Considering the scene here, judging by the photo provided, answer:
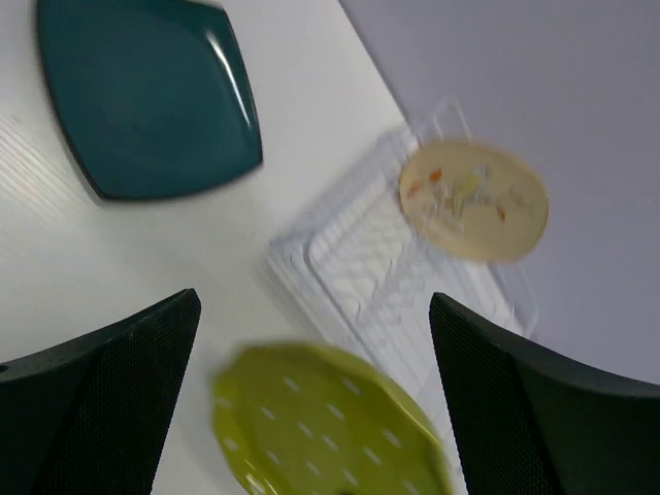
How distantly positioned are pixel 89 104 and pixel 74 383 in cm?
34.1

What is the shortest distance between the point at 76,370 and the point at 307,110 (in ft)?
1.534

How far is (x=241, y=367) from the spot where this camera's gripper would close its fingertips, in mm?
190

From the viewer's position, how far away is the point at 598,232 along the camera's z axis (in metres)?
0.576

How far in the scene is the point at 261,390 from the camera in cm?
31.1

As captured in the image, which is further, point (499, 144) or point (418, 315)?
point (418, 315)

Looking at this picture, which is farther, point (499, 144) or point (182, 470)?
point (499, 144)

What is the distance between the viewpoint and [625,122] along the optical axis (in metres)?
0.450

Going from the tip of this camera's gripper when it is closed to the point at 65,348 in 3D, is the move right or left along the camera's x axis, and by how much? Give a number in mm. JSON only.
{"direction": "left", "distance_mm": 55}

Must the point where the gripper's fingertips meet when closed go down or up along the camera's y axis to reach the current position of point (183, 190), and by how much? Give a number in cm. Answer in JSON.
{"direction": "up", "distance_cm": 7.5}

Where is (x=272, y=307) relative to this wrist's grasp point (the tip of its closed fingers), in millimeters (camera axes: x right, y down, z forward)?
(-59, 49, 321)

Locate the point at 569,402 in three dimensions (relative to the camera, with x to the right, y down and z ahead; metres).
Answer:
(0.038, 0.024, 0.063)

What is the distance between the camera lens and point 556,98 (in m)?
0.474

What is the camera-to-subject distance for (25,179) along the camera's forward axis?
0.327 metres

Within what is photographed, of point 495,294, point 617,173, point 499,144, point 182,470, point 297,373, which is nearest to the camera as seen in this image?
point 297,373

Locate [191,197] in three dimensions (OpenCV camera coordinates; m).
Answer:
(-0.140, -0.054, 0.411)

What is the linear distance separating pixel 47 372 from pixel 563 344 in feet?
3.042

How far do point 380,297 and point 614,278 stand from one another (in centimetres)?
37.3

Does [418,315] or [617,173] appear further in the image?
[418,315]

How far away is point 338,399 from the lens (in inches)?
11.09

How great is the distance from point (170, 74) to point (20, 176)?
0.525ft

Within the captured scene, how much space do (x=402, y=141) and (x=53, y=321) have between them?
0.494 meters

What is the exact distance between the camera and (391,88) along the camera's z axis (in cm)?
59.7

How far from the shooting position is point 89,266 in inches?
13.97

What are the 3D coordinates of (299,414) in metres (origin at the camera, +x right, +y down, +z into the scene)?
(-0.022, 0.123, 0.301)

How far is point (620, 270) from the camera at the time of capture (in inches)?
23.71

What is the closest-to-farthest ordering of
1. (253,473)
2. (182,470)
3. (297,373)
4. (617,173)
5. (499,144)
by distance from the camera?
(297,373)
(253,473)
(182,470)
(617,173)
(499,144)
